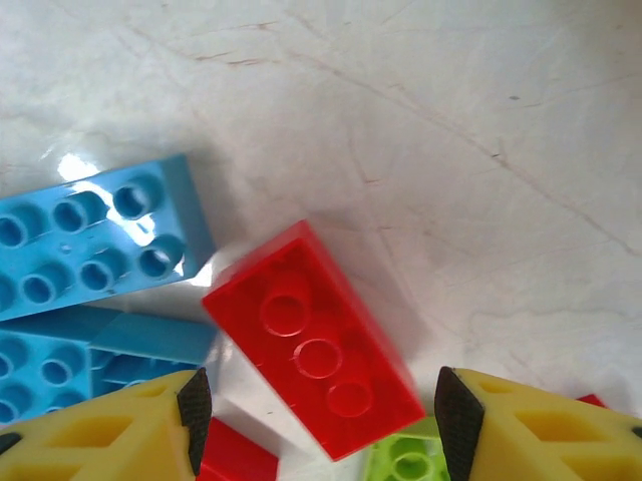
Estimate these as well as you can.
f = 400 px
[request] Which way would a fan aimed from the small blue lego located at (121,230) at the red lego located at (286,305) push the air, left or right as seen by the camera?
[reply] Right
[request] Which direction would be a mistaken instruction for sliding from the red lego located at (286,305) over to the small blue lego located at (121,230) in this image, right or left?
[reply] Right
